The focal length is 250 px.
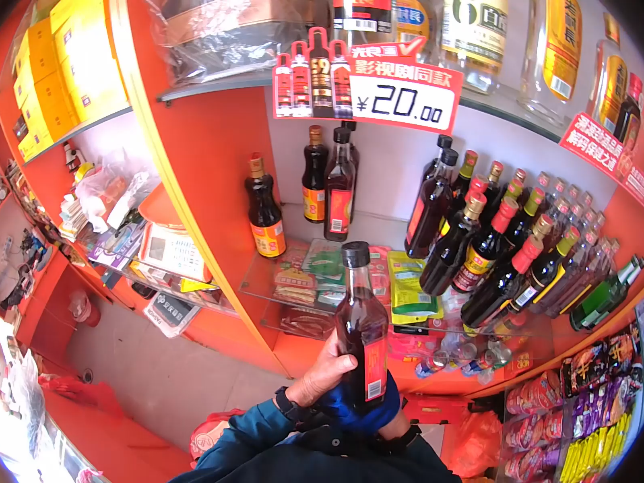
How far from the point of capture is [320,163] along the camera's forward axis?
514mm

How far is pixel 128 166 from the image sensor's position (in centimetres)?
64.1

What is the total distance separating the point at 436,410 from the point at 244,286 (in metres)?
1.065

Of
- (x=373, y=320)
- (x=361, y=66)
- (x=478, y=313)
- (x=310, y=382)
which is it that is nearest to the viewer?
(x=361, y=66)

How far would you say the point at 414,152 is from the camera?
1.670 ft

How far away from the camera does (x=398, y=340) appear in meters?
0.697

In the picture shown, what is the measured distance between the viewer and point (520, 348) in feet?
2.032

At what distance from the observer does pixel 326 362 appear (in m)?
0.301

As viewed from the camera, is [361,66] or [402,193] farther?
[402,193]

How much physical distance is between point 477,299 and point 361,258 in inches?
11.83

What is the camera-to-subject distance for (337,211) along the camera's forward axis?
0.507m

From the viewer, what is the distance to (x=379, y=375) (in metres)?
0.296

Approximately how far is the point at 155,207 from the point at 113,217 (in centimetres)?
24.5

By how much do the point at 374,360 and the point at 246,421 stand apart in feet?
0.777

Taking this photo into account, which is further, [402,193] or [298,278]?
[298,278]

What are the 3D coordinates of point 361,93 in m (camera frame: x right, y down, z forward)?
(0.032, -0.117, 0.169)

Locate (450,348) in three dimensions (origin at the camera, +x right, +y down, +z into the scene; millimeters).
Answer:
(421, 344, 672)

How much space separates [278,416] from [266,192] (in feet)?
1.241

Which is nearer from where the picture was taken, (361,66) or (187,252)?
(361,66)

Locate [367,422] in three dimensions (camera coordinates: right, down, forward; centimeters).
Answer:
(8.1, 30.6, 33.2)

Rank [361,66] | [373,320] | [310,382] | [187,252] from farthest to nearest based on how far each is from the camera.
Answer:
[187,252] → [310,382] → [373,320] → [361,66]

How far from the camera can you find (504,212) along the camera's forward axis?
0.328m

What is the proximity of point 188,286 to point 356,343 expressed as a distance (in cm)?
51.3
